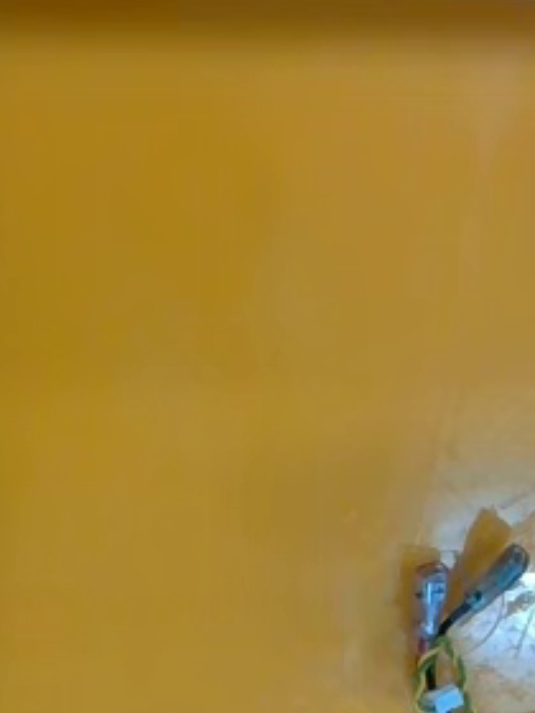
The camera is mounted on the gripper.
Operator: What's the depth to the surface at (169,388)?
[A] 43.5 centimeters
[B] 20.3 centimeters
Robot: B
Operator: camera to the surface at (113,571) distance pls
[A] 79.4 centimeters
[B] 11.7 centimeters
[C] 22.1 centimeters
[D] 41.9 centimeters
Robot: C
Operator: how far is it the surface at (39,388) to the surface at (449,454)
[A] 8.6 centimeters
[B] 4.2 centimeters
Robot: A
Operator: How far is the surface at (169,388) to the surface at (411,291)?
[A] 2.6 centimeters
[B] 5.1 centimeters
[C] 9.9 centimeters
[D] 19.2 centimeters
Robot: B
Operator: Is distance camera to the surface at (39,388) smaller than 30 centimeters?
[A] Yes
[B] No
Robot: A
Operator: How far is the surface at (189,536) from me, looking through this camera?
[A] 164.0 centimeters
[B] 22.0 centimeters
[C] 83.9 centimeters
[D] 42.9 centimeters
Robot: B
Operator: Distance of the surface at (449,454) from the lens?
[A] 47.2 centimeters
[B] 21.9 centimeters
[C] 10.1 centimeters
Robot: B
Operator: How far away from the viewer does the surface at (217,281) sit?
[A] 19.5 centimeters
[B] 10.6 centimeters
Robot: A
